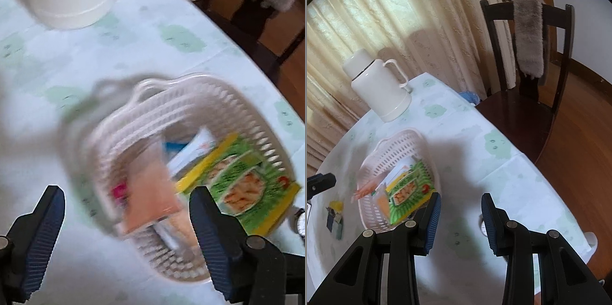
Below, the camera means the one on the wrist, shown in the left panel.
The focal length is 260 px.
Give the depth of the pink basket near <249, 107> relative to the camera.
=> about 9.7 inches
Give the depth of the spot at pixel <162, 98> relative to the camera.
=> about 9.7 inches
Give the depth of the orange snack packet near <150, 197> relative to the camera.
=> about 7.8 inches
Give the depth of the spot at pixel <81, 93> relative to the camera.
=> about 11.9 inches
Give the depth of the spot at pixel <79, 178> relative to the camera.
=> about 10.7 inches
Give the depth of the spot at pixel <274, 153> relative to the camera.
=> about 9.4 inches
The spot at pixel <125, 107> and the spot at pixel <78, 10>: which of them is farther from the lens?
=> the spot at pixel <78, 10>
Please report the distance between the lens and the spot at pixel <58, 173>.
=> about 10.6 inches
